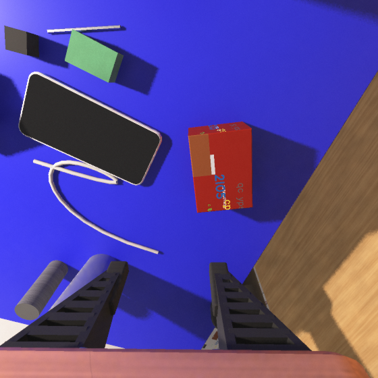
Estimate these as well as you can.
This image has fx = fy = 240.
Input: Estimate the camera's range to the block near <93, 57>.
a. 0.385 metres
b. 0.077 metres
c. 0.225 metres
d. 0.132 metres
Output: c
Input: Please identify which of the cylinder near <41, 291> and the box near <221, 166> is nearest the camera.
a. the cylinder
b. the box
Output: b
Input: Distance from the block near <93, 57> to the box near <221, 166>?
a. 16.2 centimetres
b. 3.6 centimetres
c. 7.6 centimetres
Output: a
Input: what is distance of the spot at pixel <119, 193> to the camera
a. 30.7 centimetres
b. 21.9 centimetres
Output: a
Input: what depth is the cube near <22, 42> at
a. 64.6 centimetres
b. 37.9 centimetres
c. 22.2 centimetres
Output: c
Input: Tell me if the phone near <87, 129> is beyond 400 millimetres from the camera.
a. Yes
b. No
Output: b
